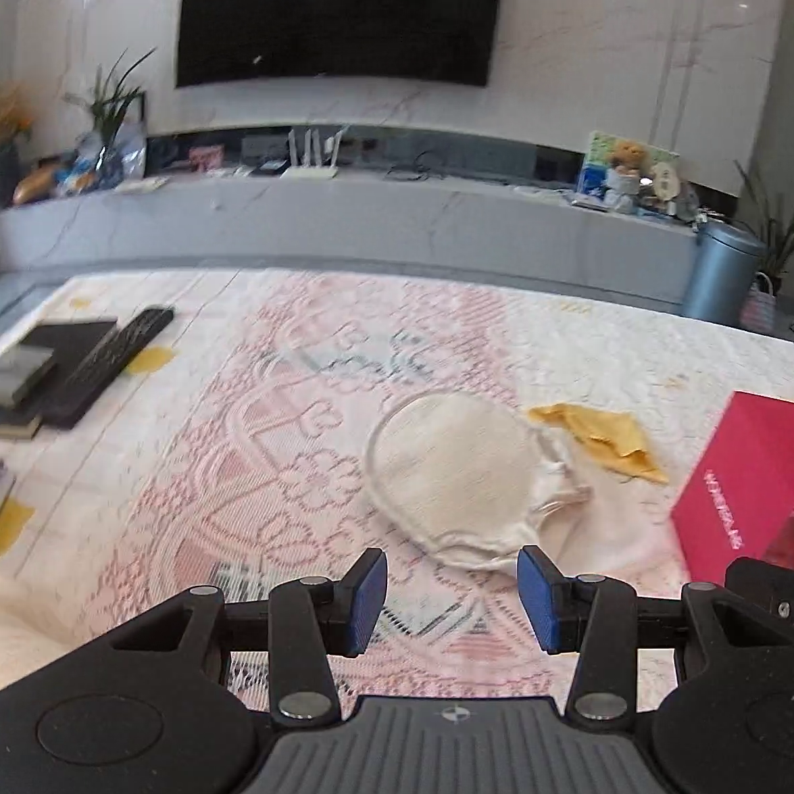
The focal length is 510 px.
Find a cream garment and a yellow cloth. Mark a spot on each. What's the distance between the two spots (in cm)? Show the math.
Cream garment: pixel (458, 470), depth ≈ 32.8 cm
Yellow cloth: pixel (612, 440), depth ≈ 41.7 cm
Gap in the image plane ≈ 13.3 cm
Depth gap = 41.7 − 32.8 = 8.9 cm
Distance = √(gap in the image plane² + depth gap²) = √(13.3² + 8.9²) = 16.0 cm
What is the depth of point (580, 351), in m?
0.553
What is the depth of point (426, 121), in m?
1.629
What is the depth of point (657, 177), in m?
1.687
